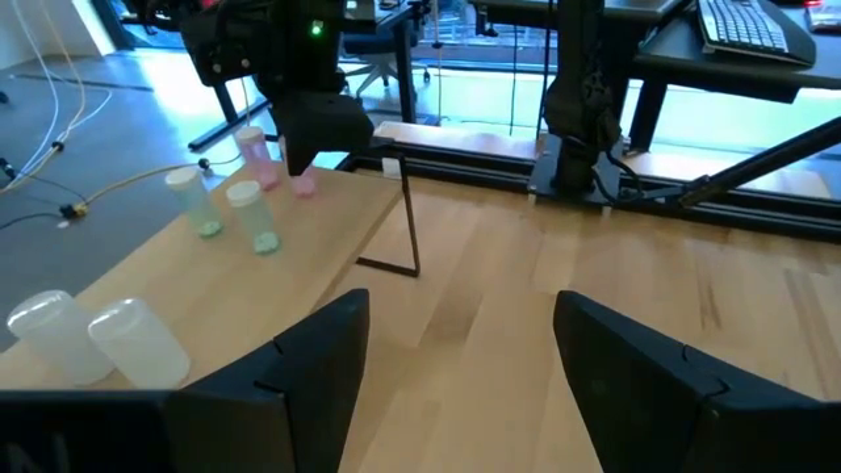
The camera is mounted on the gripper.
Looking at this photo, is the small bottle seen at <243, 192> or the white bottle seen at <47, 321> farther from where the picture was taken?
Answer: the small bottle
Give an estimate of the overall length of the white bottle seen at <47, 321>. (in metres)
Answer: 0.067m
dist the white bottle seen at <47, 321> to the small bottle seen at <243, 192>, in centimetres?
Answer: 14.6cm
